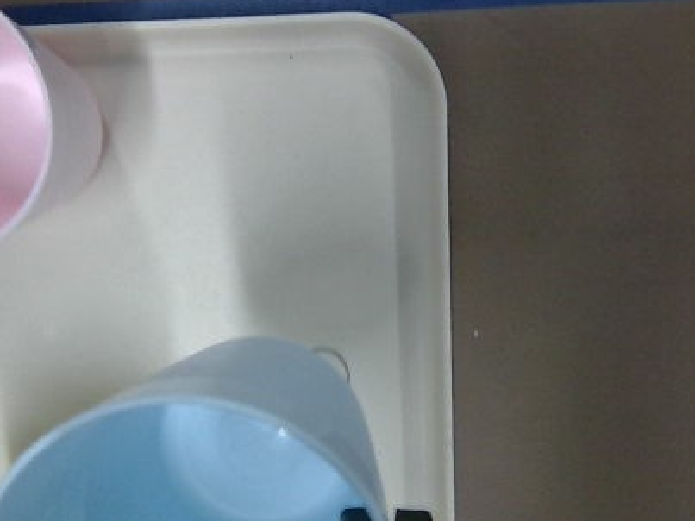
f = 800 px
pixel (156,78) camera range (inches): 11.8
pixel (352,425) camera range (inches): 7.2
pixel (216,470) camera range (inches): 8.6
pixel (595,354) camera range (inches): 12.4
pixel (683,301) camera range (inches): 12.3
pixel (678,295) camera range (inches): 12.3
